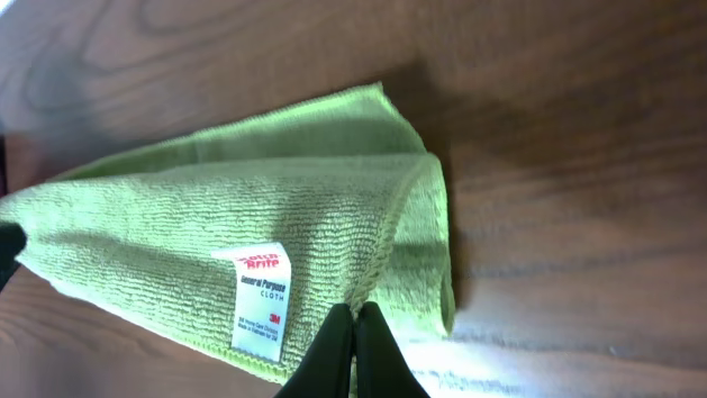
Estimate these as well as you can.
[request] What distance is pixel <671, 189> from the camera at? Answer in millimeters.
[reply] 122 mm
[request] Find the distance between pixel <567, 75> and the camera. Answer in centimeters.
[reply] 13.5 cm
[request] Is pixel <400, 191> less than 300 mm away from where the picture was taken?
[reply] yep
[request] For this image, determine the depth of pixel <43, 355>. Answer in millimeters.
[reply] 359 mm
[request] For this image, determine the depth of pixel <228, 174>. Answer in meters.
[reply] 0.180 m
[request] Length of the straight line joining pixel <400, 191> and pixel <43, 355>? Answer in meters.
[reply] 0.427 m
